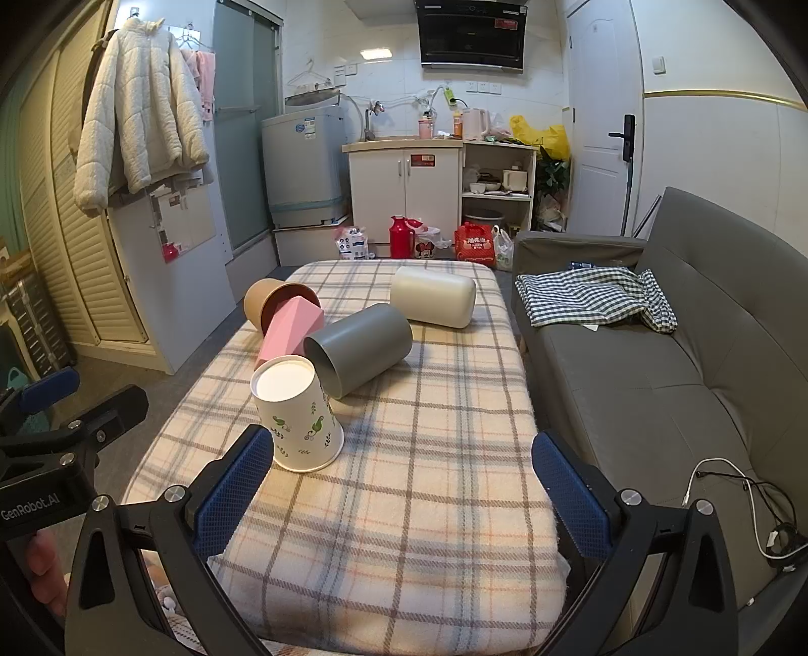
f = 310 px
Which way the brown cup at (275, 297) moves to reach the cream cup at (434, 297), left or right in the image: right.
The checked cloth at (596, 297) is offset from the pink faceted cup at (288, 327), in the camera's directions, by 71 centimeters to the right, 12 centimeters up and 49 centimeters forward.
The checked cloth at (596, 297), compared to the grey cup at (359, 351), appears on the right side in the image.
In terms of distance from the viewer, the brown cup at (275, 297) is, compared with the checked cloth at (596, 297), closer.
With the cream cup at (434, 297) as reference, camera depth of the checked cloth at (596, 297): farther.
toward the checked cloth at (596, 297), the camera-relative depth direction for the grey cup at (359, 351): farther
